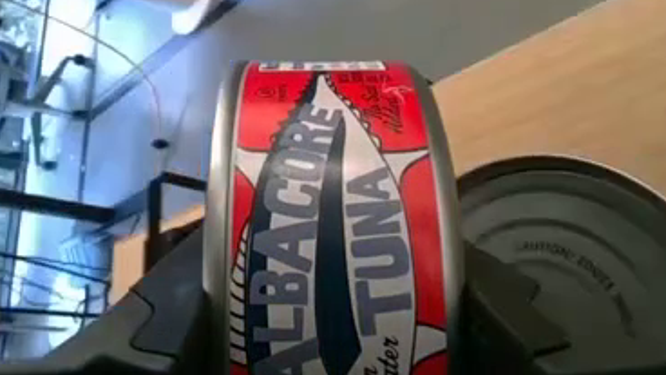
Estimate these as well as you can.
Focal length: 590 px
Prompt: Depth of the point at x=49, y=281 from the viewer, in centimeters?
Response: It's about 288.0 centimeters away.

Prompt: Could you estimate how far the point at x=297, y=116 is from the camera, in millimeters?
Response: Somewhere near 89 millimeters.

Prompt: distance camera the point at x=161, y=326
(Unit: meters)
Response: 0.065 meters.

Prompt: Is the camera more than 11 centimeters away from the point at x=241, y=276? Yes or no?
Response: No

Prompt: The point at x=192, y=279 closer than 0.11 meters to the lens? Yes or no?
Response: Yes

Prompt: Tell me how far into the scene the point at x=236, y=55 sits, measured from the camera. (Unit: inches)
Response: Looks like 83.9 inches.

